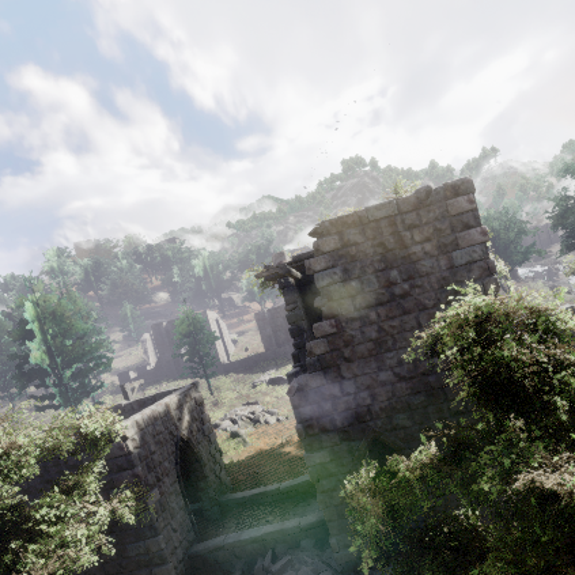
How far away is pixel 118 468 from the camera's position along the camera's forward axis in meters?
12.2

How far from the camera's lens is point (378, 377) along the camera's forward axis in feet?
36.4

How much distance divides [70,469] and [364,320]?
366 inches

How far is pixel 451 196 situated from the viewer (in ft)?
35.7

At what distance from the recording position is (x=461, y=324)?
4534mm

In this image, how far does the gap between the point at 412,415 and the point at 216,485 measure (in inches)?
369

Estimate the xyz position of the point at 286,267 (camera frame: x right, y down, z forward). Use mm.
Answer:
(1, -479, 11754)

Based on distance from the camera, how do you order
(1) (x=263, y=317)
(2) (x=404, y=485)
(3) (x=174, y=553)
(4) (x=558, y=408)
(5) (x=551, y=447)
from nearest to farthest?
1. (5) (x=551, y=447)
2. (4) (x=558, y=408)
3. (2) (x=404, y=485)
4. (3) (x=174, y=553)
5. (1) (x=263, y=317)

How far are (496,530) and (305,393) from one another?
24.9 feet

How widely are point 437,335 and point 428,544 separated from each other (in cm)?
298

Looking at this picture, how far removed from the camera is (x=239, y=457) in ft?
70.8

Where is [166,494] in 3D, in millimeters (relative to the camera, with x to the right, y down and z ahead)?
(-3701, 6388, 13100)

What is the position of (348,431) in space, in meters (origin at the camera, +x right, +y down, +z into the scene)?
(1.65, 3.89, 11.19)

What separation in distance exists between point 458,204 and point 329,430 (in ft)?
22.0

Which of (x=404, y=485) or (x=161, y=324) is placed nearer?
(x=404, y=485)

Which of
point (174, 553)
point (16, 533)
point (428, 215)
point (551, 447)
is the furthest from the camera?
point (174, 553)

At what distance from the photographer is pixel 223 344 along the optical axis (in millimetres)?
51658

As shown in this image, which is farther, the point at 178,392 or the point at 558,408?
the point at 178,392

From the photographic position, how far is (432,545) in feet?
18.4

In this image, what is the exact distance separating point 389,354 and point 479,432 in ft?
17.6

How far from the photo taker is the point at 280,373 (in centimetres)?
3990

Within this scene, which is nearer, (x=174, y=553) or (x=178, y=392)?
(x=174, y=553)

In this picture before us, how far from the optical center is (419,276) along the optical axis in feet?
36.0
